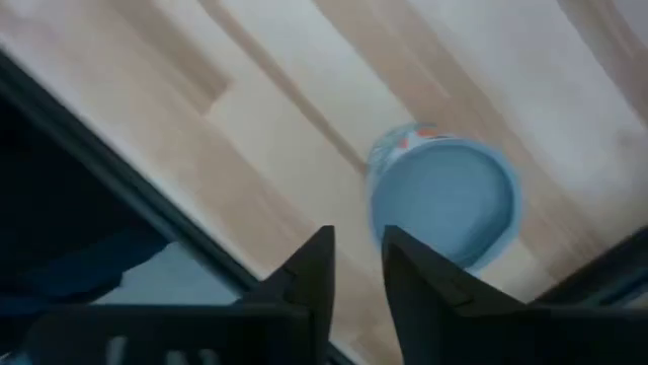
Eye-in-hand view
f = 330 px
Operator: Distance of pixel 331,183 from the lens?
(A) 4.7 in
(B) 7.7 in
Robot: (B) 7.7 in
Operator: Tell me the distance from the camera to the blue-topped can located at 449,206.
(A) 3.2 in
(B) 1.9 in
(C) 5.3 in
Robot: (C) 5.3 in
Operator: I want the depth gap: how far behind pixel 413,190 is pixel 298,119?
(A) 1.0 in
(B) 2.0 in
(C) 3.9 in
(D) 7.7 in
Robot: (B) 2.0 in
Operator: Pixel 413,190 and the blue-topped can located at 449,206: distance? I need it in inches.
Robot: 0.6 in
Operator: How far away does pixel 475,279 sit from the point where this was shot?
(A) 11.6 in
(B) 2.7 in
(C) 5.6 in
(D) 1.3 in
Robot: (B) 2.7 in
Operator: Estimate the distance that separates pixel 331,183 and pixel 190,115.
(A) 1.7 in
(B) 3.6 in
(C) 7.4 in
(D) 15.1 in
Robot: (B) 3.6 in
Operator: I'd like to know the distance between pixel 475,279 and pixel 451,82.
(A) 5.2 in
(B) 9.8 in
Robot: (A) 5.2 in
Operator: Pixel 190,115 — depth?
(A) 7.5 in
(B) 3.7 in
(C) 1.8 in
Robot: (A) 7.5 in
